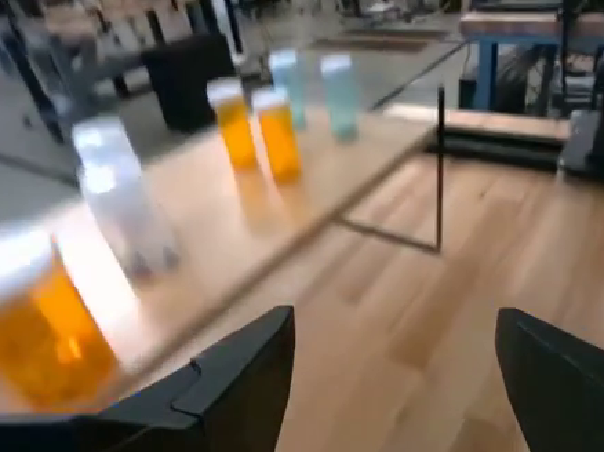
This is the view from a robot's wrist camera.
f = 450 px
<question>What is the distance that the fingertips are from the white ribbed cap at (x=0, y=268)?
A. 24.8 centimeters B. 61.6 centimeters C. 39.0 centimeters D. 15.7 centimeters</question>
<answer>D</answer>
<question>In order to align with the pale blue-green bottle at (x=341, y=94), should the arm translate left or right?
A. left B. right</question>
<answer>A</answer>
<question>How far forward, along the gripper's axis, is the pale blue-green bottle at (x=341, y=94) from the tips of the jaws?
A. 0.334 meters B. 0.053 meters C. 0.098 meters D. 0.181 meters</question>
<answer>A</answer>
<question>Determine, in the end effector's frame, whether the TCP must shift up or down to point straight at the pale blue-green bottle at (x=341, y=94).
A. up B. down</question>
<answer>A</answer>
